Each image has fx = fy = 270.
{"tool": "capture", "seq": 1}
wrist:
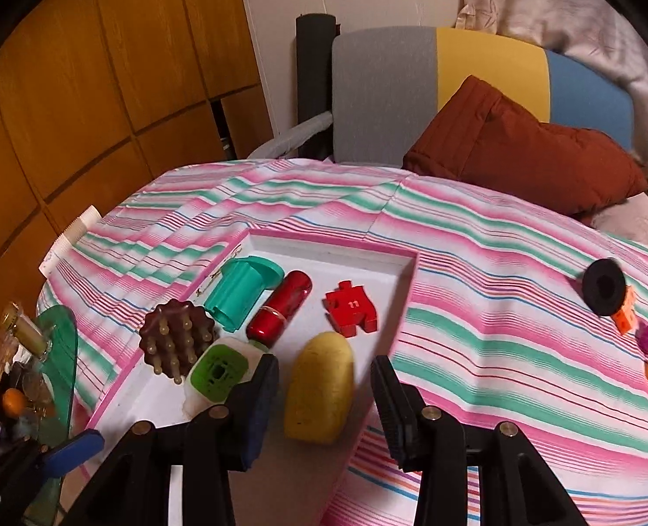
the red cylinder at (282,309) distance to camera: 20 centimetres
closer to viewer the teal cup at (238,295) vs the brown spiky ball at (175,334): the brown spiky ball
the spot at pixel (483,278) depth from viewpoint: 23 centimetres
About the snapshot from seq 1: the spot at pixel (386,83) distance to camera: 73 centimetres
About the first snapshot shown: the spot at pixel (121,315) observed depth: 26 centimetres
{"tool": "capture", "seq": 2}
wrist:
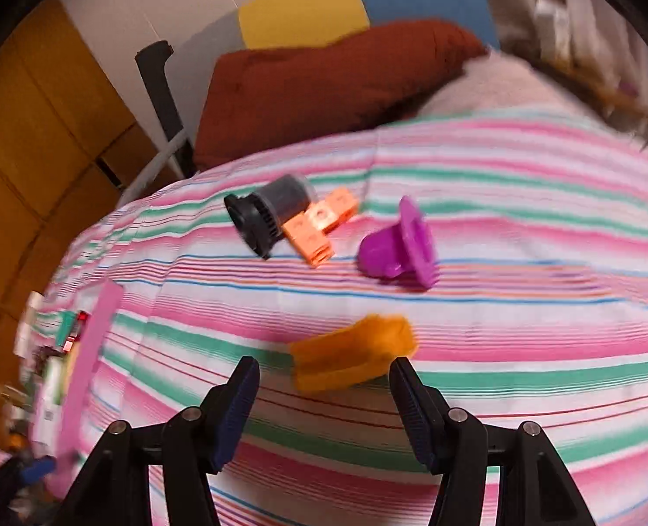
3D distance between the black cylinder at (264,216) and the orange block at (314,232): 4 centimetres
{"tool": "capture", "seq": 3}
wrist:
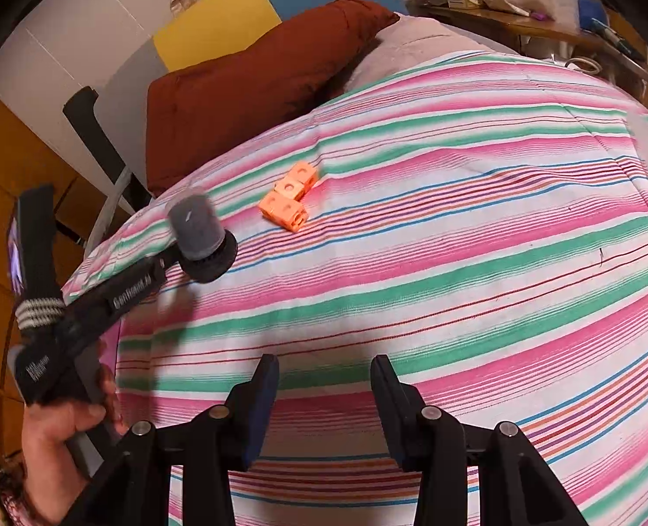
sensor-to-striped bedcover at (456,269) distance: 16 centimetres
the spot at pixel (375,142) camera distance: 25 centimetres
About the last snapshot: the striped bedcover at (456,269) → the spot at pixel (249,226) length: 18 centimetres
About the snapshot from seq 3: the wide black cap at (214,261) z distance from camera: 22 centimetres
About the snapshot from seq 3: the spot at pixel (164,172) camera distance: 45 centimetres
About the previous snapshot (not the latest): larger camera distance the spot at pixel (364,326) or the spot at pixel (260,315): the spot at pixel (260,315)
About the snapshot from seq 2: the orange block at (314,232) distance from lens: 20 centimetres
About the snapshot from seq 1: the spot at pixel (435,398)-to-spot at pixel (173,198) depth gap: 36 centimetres
